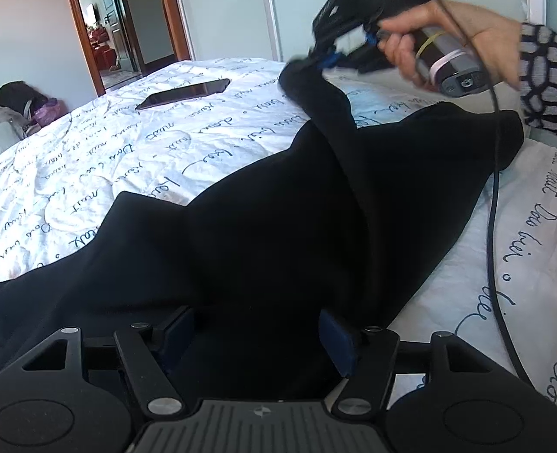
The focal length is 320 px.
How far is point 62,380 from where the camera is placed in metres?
0.06

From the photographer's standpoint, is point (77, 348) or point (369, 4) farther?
point (369, 4)

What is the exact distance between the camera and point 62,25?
5.293ft

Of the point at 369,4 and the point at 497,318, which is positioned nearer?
the point at 497,318

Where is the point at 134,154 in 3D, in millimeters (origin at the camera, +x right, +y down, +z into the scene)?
(-161, -82, 335)

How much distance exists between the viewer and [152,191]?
0.27 metres

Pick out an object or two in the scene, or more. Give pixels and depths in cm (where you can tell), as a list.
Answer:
- doorway [114,20]: 294.6 cm
- black cable [494,206]
- black pants [265,224]
- dark phone [183,94]: 47.8 cm
- white bedspread [92,163]: 34.2 cm

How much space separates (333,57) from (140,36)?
12.423ft

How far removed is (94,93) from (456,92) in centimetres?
257.3

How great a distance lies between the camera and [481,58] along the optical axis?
0.659ft

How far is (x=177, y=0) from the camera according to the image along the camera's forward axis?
1.28 metres

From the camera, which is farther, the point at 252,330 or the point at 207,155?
the point at 207,155

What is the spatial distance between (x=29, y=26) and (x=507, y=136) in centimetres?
263.4

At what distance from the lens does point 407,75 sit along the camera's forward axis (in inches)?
9.86

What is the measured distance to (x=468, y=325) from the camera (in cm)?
14.4

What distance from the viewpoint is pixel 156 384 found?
0.07 meters

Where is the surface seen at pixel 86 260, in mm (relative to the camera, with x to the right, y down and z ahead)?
(-135, 24, 200)

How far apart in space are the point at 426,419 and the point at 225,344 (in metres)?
0.11
